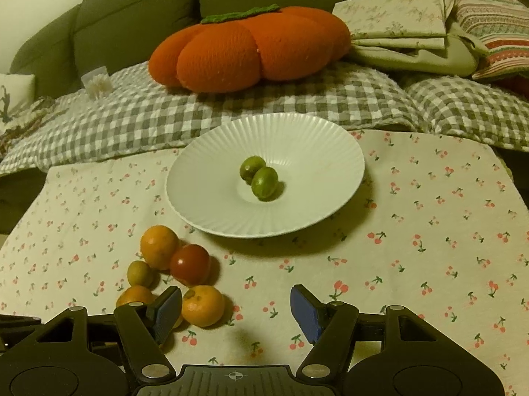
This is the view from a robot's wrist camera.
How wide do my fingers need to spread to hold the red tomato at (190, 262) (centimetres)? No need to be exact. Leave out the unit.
3

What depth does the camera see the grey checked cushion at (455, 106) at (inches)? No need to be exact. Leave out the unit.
11

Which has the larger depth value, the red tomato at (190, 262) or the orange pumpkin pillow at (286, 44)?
orange pumpkin pillow

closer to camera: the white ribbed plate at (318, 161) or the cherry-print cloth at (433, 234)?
cherry-print cloth

